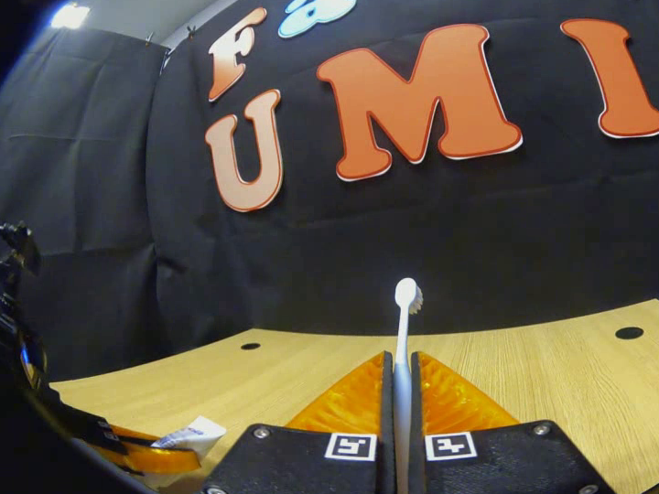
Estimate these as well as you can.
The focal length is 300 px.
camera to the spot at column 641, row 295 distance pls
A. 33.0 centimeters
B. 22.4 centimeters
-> A.
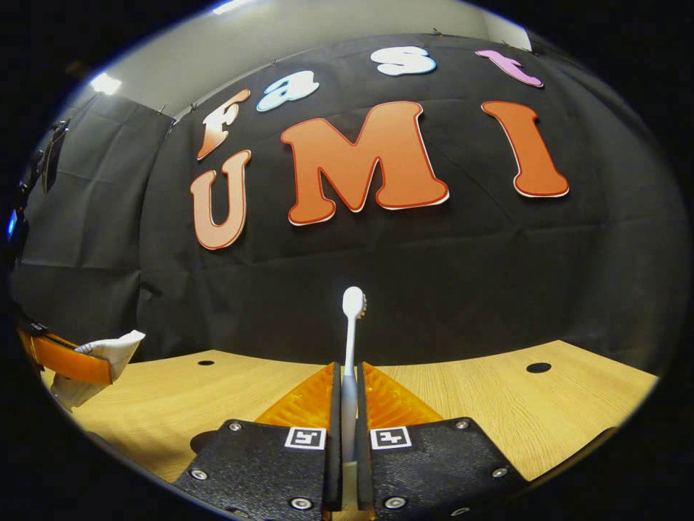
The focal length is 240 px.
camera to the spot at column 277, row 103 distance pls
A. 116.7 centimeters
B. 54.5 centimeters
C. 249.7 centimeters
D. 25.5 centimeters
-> B.
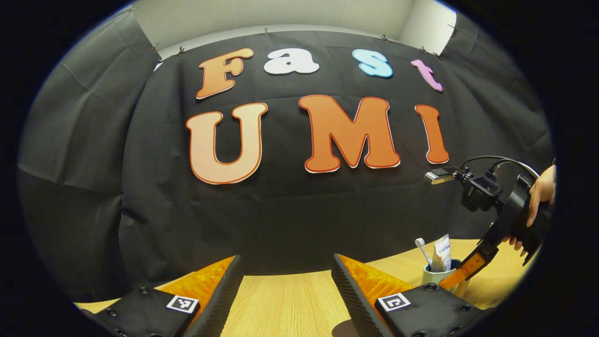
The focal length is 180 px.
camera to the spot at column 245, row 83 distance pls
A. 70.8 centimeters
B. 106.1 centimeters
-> A.
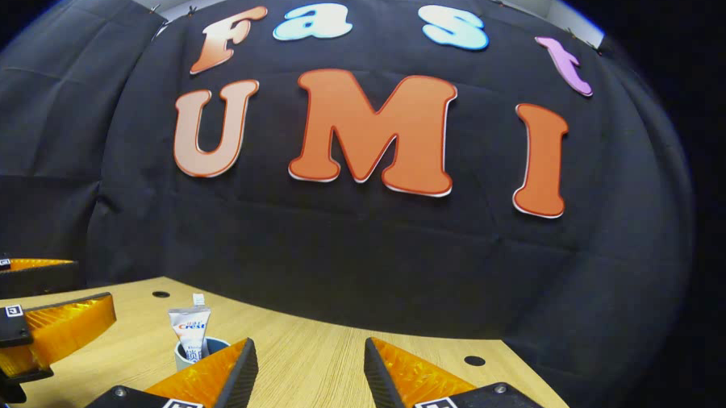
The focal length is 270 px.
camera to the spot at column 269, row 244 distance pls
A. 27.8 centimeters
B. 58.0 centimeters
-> B.
